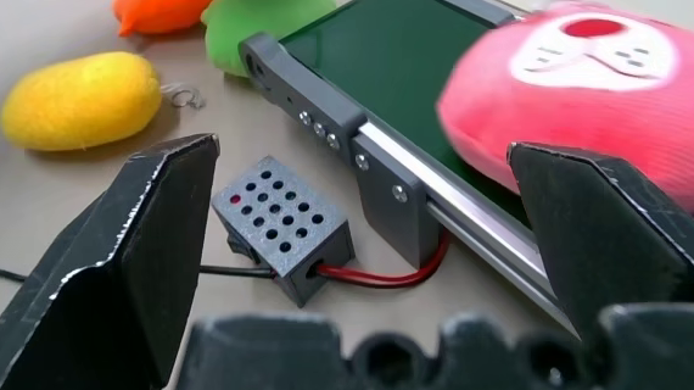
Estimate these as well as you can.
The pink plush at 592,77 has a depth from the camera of 15 cm.
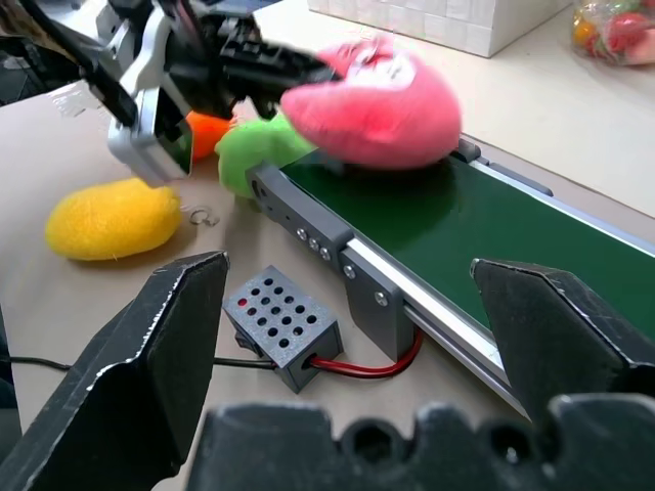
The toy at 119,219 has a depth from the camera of 28 cm.
